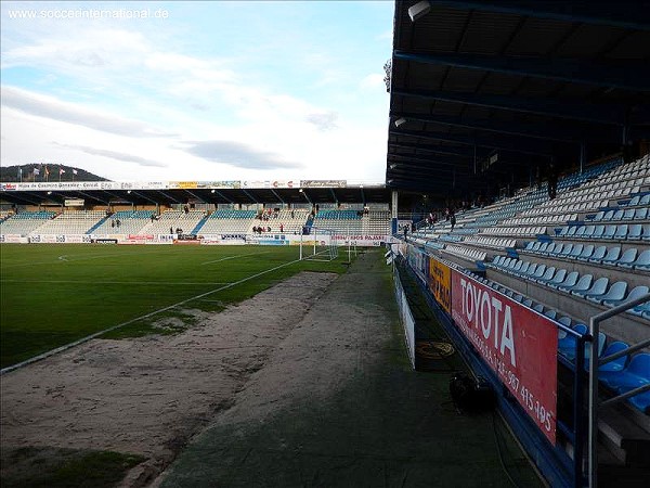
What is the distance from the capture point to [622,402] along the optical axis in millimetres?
3256

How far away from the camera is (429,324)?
32.4 ft

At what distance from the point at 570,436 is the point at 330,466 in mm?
1979

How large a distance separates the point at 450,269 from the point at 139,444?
596 centimetres

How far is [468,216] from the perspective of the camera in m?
31.6

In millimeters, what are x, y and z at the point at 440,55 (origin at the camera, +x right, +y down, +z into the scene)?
(3334, -5432, 12156)

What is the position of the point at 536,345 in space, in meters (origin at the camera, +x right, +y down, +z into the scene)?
(1.72, 0.82, 3.42)

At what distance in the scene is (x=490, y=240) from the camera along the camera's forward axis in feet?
46.4

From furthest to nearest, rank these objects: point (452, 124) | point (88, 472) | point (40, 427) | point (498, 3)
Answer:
point (452, 124)
point (498, 3)
point (40, 427)
point (88, 472)

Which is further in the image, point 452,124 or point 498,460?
point 452,124

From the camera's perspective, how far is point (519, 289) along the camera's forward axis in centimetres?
848

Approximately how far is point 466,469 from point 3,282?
19.8 m

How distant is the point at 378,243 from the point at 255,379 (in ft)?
156

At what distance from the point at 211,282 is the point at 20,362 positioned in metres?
11.0

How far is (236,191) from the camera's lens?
60.0m

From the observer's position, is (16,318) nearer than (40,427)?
No

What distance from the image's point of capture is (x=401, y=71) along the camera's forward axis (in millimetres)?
14094

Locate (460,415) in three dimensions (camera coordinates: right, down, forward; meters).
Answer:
(1.59, 2.01, 4.93)

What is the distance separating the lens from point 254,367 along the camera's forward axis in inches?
273

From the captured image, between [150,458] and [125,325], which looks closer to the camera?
[150,458]

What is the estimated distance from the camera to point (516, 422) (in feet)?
14.0

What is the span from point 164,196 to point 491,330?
6546cm

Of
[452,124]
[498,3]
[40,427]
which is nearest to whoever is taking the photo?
[40,427]
